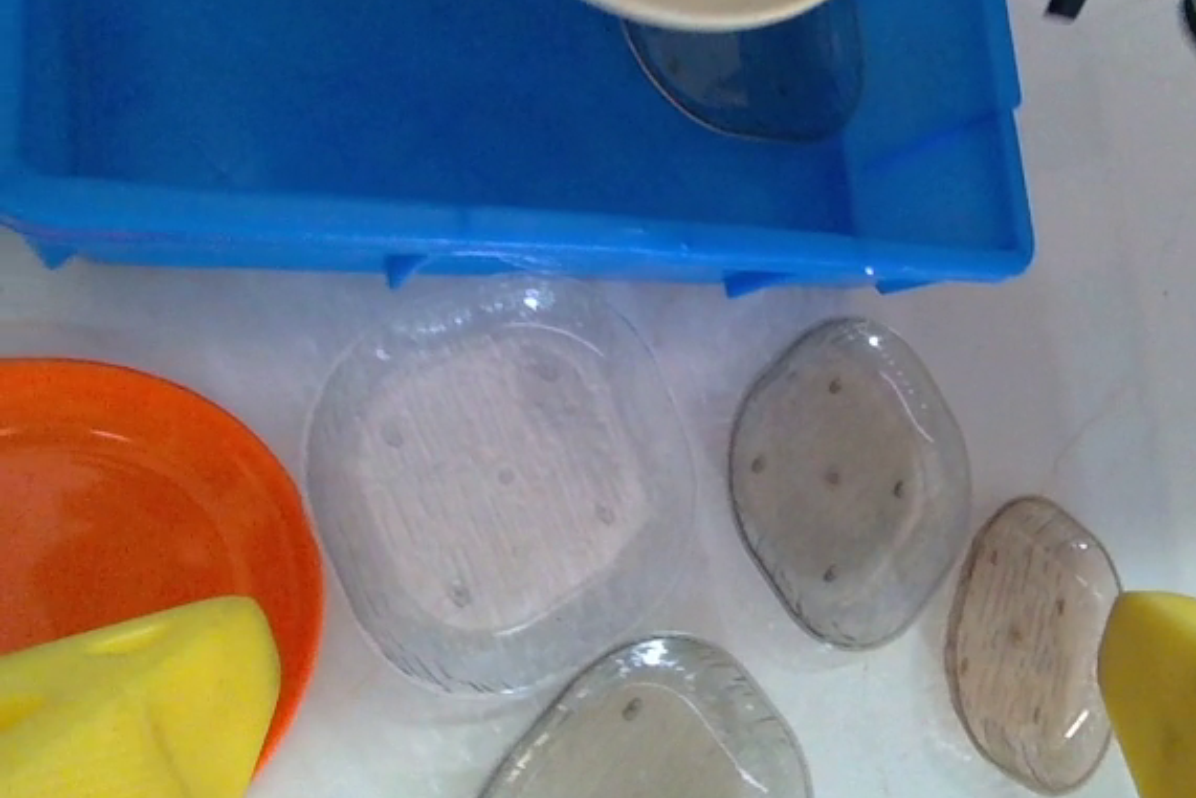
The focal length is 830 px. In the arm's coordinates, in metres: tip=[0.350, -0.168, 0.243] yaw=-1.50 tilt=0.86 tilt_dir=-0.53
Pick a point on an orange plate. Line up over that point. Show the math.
Orange plate: pixel (147, 501)
Spot straight below the gripper: (325, 567)
Gap right in the image ≈ -0.053 m
Gap up in the image ≈ 0.021 m
Image right, in the arm's axes = (cos(yaw), sin(yaw)) = (cos(-1.50), sin(-1.50)) = (0.071, -0.997)
Image up, in the arm's axes = (-sin(yaw), cos(yaw)) = (0.997, 0.071)
Move = gap right × image right + gap up × image up = -0.053 × (0.071, -0.997) + 0.021 × (0.997, 0.071) = (0.017, 0.054) m
New position = tip + move = (0.350, -0.168) + (0.017, 0.054) = (0.367, -0.114) m
Length of the move = √(0.017² + 0.054²) = 0.057 m
Lined up before the move (within 0.02 m)? 0.057 ≥ 0.02, so no
